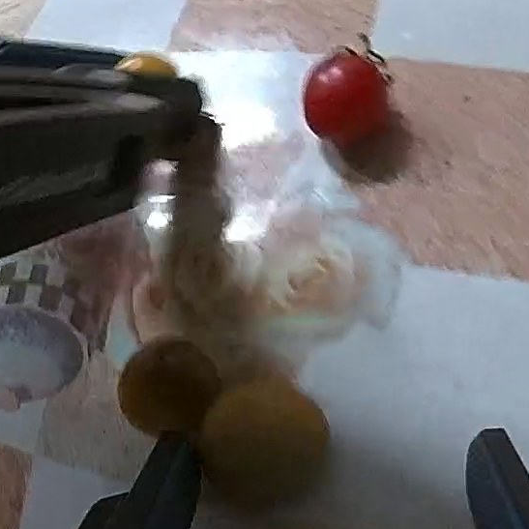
Working leftmost-first in the camera view, which should be grasped before the other, the tan round fruit at column 261, row 444 or the red tomato at column 347, row 86?
Answer: the tan round fruit
Rotate the picture 270 degrees clockwise. Does the tan round fruit at column 261, row 444 end up below or above the red tomato at column 347, row 86?
Answer: below
Reading the picture as a north-up map, is the red tomato at column 347, row 86 further south than the tan round fruit at column 261, row 444?
Answer: no
If pixels are streamed from the bottom row upward, does the tan round fruit at column 261, row 444 arrive after the red tomato at column 347, row 86?
Answer: no
